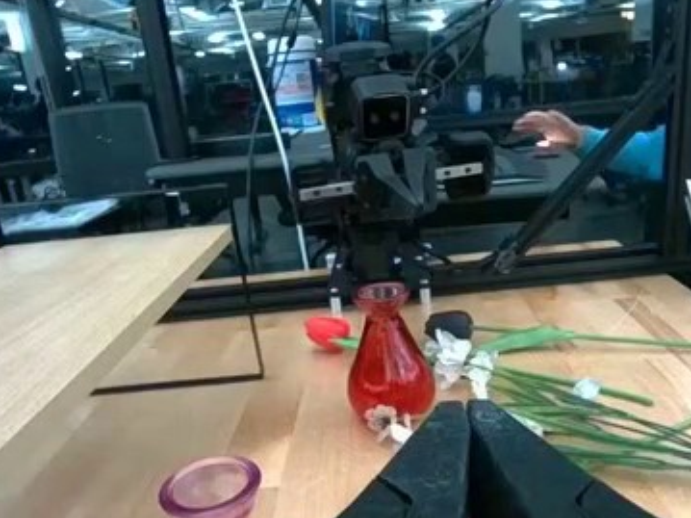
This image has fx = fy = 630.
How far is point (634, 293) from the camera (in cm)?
71.3
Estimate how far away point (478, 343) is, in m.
0.615
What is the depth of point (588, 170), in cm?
71.2
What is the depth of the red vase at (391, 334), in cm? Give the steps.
Physical size ~ 9.2 cm
Endpoints: (391, 284), (391, 407)
Size in pixels = 407 - 284 = 123 px
Depth = focal length * physical size / size in pixels = 630 * 9.2 / 123 = 47.1 cm
